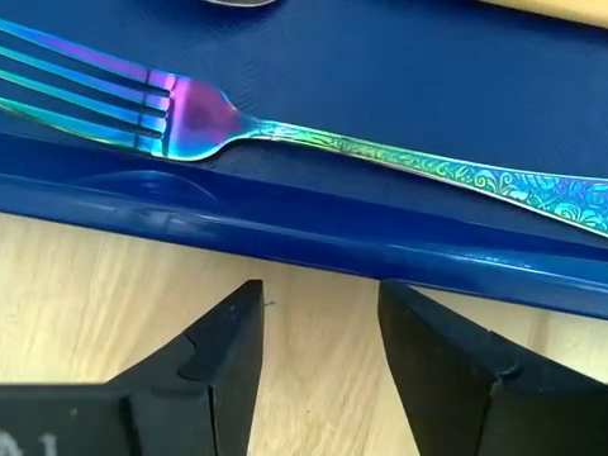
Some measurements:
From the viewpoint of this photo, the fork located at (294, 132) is 11.6 cm away.
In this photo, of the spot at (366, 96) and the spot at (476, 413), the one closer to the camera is the spot at (476, 413).
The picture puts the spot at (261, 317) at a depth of 9.3 cm.
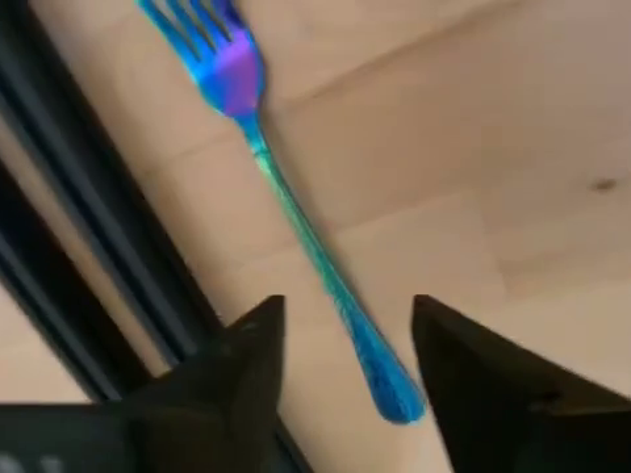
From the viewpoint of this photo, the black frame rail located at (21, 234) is 16.7 cm away.
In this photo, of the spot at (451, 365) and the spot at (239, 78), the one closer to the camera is the spot at (451, 365).
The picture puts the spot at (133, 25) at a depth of 13.9 cm.
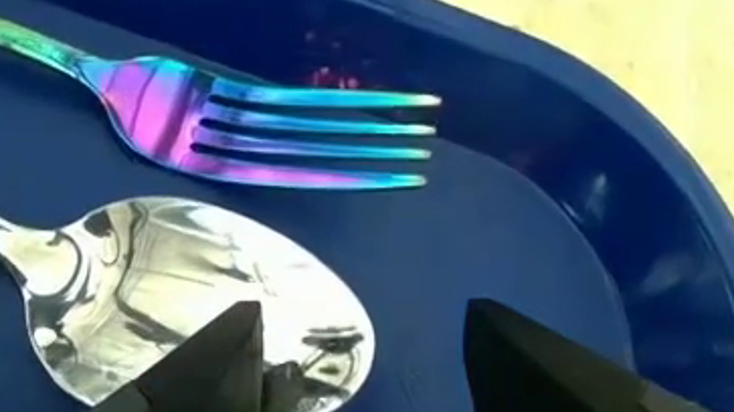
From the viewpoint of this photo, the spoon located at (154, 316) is 11.1 cm away.
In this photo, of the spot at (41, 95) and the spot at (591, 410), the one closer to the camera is the spot at (591, 410).
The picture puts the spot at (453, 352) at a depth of 13.6 cm.
